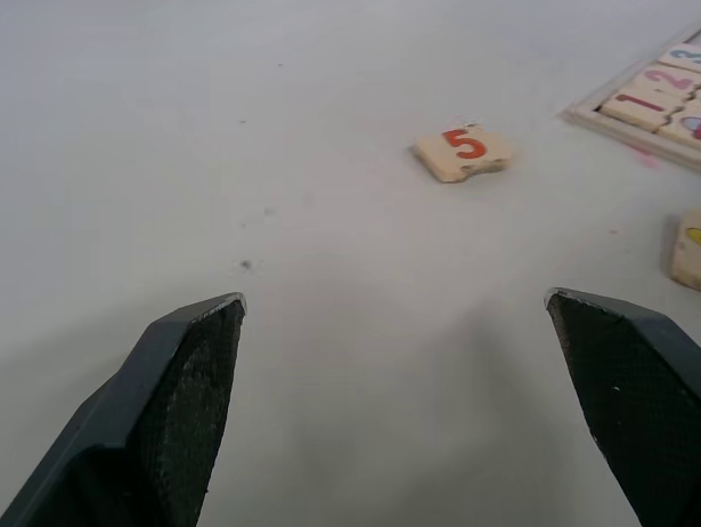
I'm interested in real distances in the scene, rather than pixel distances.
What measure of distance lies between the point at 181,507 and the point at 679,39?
364 mm

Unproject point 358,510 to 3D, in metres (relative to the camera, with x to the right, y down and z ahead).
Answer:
(0.002, 0.051, 0.093)

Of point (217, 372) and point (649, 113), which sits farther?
point (649, 113)

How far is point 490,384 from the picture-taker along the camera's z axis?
0.370 feet

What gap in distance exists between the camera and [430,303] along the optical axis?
0.432ft

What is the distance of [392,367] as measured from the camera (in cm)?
11.7

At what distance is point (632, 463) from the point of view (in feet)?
0.239

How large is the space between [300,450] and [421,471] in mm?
27

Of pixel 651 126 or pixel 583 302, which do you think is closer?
pixel 583 302

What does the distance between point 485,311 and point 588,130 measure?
125mm

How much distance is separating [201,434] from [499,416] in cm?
6.8

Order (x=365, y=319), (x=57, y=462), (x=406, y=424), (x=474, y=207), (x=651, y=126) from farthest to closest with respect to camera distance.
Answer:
(x=651, y=126) > (x=474, y=207) > (x=365, y=319) > (x=406, y=424) > (x=57, y=462)

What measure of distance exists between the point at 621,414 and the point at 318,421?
63 millimetres

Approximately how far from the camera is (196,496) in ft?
0.234

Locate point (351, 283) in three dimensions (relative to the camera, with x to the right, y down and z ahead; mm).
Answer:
(0, 6, 137)

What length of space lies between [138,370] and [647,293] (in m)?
0.143

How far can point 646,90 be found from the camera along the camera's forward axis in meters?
0.214

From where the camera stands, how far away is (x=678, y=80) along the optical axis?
0.223 meters

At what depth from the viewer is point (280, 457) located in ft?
0.323

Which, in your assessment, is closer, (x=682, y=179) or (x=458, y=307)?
(x=458, y=307)

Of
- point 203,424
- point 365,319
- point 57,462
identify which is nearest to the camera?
point 57,462

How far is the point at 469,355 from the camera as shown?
0.392 feet

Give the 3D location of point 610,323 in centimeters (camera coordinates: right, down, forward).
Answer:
(4.6, 1.1, 7.8)
